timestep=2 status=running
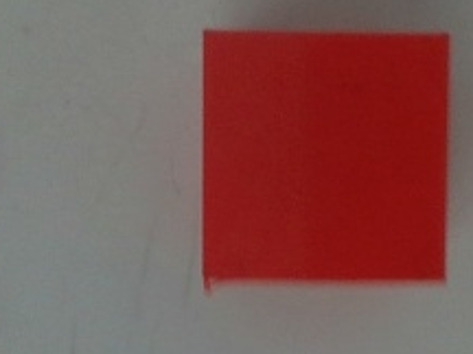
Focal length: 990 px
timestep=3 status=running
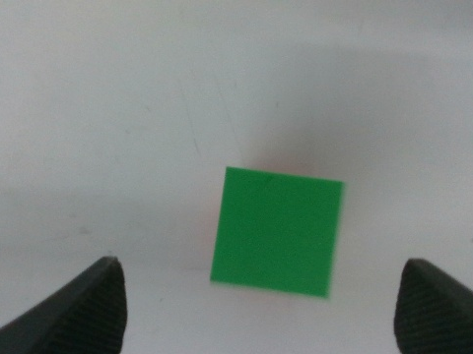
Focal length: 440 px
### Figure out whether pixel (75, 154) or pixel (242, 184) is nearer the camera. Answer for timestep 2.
pixel (242, 184)

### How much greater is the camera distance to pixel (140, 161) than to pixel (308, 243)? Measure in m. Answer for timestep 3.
0.098 m

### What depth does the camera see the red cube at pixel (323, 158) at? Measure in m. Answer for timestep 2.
0.192 m

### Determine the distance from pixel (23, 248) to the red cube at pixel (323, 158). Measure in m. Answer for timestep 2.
0.091 m

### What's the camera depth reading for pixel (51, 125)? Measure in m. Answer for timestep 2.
0.247 m

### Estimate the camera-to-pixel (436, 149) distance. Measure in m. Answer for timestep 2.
0.192 m

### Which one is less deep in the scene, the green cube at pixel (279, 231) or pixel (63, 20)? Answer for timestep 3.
the green cube at pixel (279, 231)

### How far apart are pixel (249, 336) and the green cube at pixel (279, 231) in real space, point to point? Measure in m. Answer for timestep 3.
0.116 m

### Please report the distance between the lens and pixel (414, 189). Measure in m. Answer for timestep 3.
0.271 m

